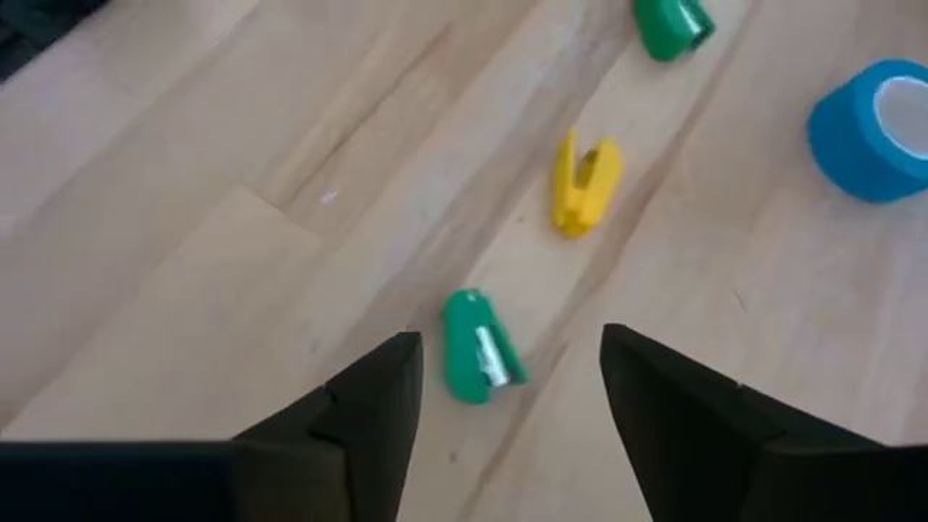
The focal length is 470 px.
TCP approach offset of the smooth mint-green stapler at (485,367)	4.4 cm.
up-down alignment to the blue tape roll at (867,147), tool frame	Up: 3.2 cm.
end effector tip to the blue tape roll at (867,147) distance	20.5 cm.
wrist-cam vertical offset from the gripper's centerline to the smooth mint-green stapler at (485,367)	Down: 3.6 cm.
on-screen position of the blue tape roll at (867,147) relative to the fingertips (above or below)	Above.
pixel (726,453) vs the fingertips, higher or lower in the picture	Lower.
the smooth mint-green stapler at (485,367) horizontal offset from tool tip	Left: 0.4 cm.
